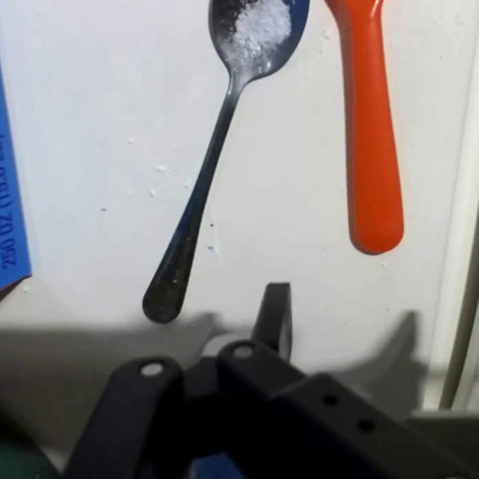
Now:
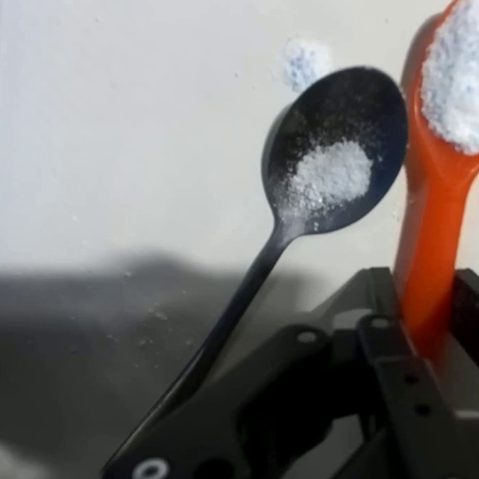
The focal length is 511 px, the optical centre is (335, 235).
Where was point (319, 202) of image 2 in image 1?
[258, 51]
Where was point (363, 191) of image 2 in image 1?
[288, 32]
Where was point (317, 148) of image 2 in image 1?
[247, 6]
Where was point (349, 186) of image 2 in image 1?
[277, 31]
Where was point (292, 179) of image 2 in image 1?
[234, 36]
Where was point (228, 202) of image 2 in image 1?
[190, 66]
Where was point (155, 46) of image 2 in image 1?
out of view
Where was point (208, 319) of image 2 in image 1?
[197, 162]
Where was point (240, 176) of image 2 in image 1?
[194, 43]
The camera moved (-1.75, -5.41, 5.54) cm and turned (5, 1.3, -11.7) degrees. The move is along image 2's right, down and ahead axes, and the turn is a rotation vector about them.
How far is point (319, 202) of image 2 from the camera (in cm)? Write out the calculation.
Same point in image 1: (258, 51)
Lens distortion: small
Without the rotation = (258, 51) rotated by (-5, -1.3, 11.7) degrees = (282, 87)
Disparity in y = 87 − 202 = -115 px
Pixels from centre = 87 − 235 = -148 px
Depth = (focal length × move down − pixels from centre × move ahead) / disparity = (511 × (-5.41) − (-148) × 5.54) / (-115) = (-2764.51 − (-819.92)) / (-115) = -1944.59 / (-115) = 16.9 cm
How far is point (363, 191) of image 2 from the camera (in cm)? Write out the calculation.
Same point in image 1: (288, 32)
Lens distortion: small
Without the rotation = (288, 32) rotated by (-5, -1.3, 11.7) degrees = (314, 75)
Disparity in y = 75 − 191 = -116 px
Pixels from centre = 75 − 235 = -160 px
Depth = (focal length × move down − pixels from centre × move ahead) / disparity = (511 × (-5.41) − (-160) × 5.54) / (-116) = (-2764.51 − (-886.4)) / (-116) = -1878.11 / (-116) = 16.2 cm
